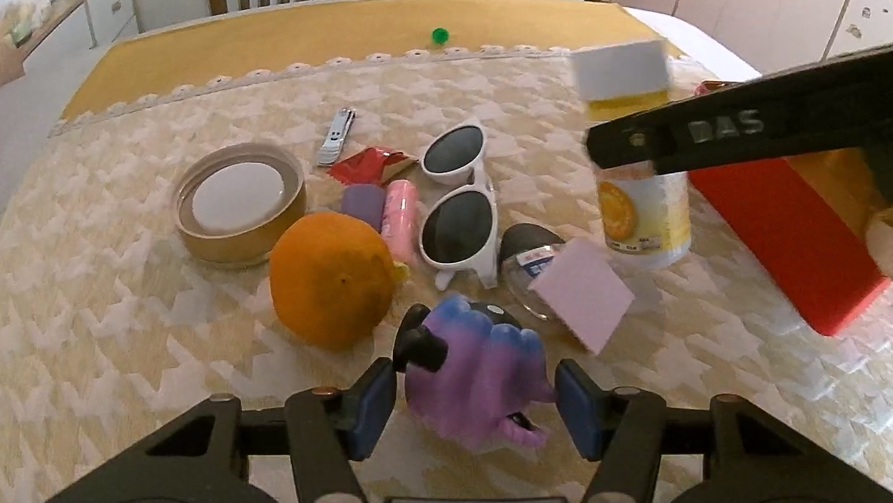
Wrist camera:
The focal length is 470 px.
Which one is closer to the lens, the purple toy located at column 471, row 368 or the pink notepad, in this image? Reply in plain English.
Measured from the camera, the closer of the purple toy located at column 471, row 368 and the pink notepad is the purple toy.

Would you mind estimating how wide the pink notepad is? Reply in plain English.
In reality, the pink notepad is 42 millimetres wide.

